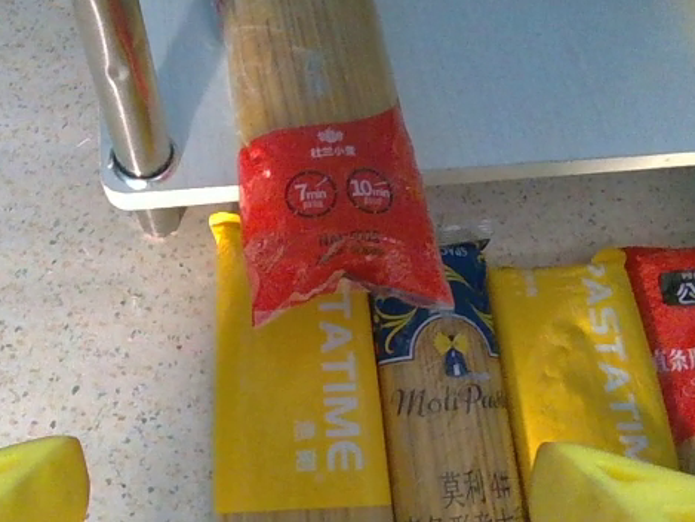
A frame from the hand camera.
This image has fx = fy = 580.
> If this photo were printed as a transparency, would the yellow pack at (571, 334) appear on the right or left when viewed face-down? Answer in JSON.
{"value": "left"}
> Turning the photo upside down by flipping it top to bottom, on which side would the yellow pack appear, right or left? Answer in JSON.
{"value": "right"}
